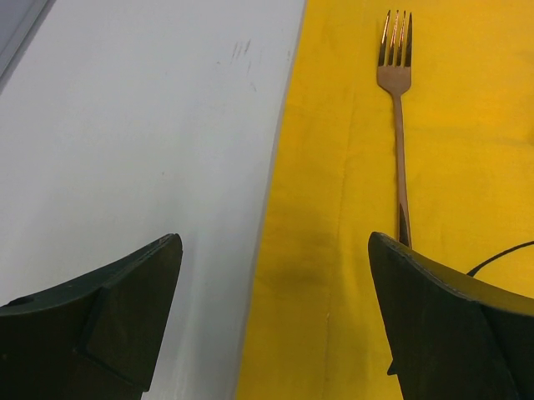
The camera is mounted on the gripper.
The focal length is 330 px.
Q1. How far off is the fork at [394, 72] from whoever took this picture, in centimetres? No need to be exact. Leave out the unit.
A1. 23

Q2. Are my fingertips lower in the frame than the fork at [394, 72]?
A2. yes

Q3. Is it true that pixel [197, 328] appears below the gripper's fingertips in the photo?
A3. yes

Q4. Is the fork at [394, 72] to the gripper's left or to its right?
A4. right

